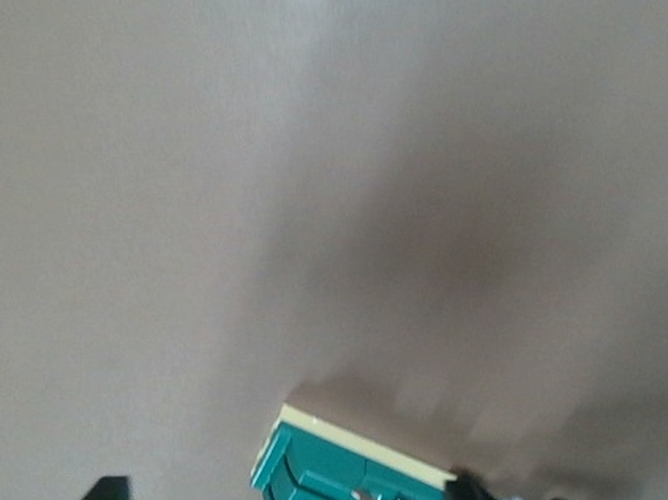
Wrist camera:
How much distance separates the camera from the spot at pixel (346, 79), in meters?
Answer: 0.284 meters
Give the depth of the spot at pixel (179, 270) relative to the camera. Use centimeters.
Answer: 31.8 centimeters
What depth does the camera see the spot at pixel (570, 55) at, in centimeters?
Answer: 27.4 centimeters
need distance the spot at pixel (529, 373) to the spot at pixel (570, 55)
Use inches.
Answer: 6.3 inches
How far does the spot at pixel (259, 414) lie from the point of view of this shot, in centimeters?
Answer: 34.1 centimeters
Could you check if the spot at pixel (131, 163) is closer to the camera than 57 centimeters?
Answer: yes
